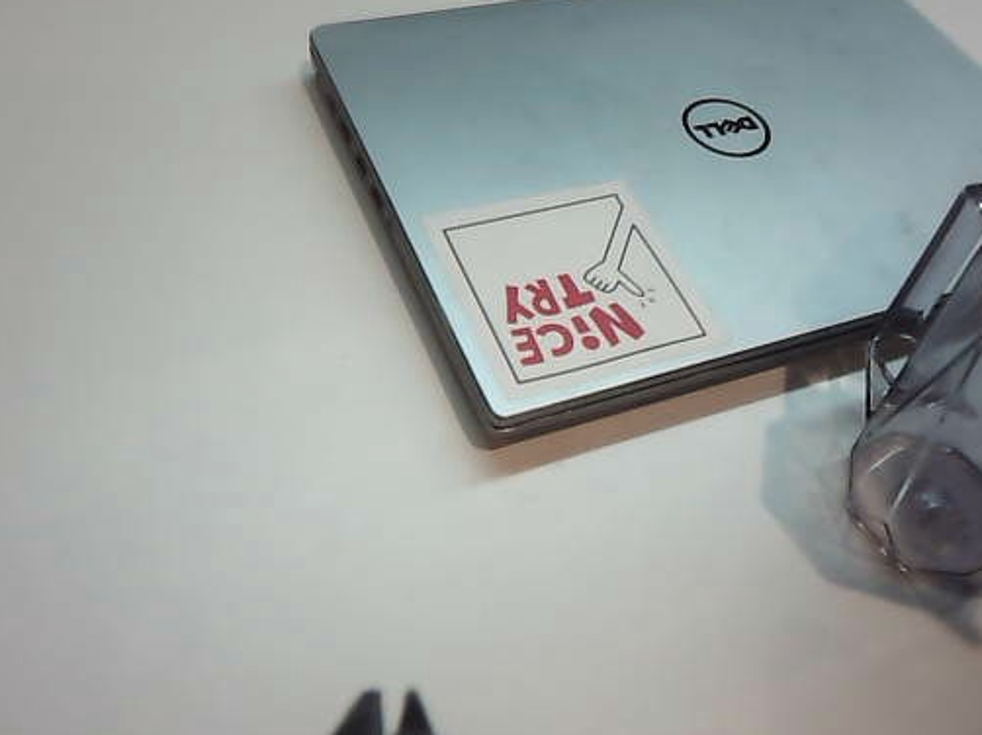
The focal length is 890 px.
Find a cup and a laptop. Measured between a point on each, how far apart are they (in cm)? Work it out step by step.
Cup: at (971, 407), depth ≈ 25.5 cm
Laptop: at (658, 133), depth ≈ 39.4 cm
Offset across the image ≈ 13.1 cm
Depth offset = 39.4 - 25.5 = 13.9 cm
Straight-line distance = √(offset across the image² + depth offset²) = √(13.1² + 13.9²) = 19.1 cm
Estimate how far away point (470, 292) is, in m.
0.326
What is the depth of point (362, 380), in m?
0.322
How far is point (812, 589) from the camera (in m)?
0.292
